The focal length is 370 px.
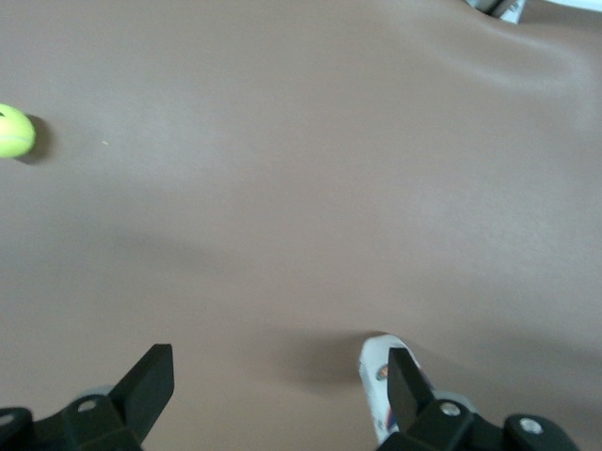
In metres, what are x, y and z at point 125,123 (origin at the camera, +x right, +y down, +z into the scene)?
(-0.248, -0.147, 0.503)

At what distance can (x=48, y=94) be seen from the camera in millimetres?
504

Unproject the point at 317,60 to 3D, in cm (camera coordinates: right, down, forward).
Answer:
(1.8, -22.8, 48.9)

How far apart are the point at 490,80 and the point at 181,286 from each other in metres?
0.507

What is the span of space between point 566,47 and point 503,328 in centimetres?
38.4

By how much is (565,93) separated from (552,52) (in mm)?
57

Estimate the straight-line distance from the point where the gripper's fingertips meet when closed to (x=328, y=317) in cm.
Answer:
35.3

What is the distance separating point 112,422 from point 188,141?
1.492 feet

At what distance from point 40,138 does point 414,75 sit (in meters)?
0.524

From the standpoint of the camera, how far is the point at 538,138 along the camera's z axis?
48.5cm

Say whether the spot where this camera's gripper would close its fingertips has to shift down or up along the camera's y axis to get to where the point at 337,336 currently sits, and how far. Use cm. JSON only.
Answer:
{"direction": "down", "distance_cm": 8.8}

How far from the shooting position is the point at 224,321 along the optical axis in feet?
1.688

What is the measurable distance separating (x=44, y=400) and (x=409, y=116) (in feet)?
2.175

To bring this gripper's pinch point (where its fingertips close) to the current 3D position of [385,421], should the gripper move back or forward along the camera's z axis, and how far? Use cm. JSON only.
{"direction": "forward", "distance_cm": 19.1}

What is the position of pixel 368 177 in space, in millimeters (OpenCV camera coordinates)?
(87, -71, 496)

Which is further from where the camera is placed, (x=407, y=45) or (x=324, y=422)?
(x=324, y=422)

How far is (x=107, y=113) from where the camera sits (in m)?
0.503

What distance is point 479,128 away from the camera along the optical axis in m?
0.487

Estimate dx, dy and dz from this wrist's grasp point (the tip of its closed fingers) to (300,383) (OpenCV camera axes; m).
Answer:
(0.005, 0.157, 0.352)

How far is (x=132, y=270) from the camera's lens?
515mm

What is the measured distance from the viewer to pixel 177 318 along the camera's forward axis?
0.517 m

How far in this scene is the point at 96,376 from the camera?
1.726 ft

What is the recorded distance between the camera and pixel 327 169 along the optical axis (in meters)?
0.497
